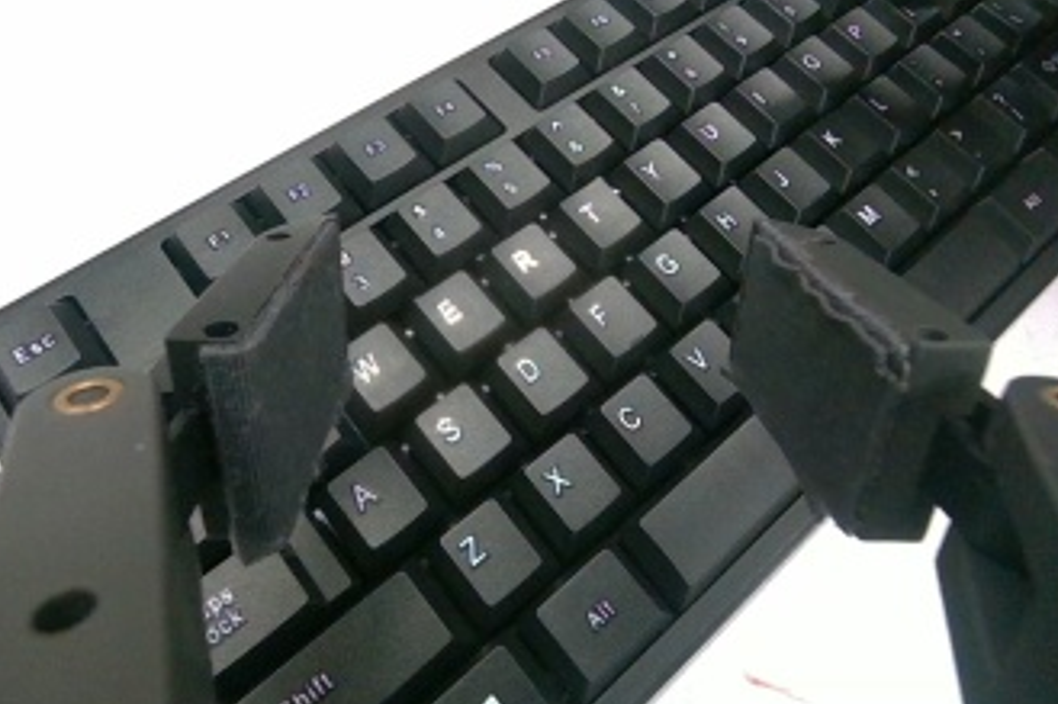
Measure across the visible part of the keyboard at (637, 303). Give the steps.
Real span ≈ 13.2 cm
Edges: (492, 40), (780, 561)
Span in the image = √((780 − 492)² + (561 − 40)²) = 595 px
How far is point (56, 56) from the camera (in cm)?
18.1
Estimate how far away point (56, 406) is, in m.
0.07
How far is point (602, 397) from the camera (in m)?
0.14
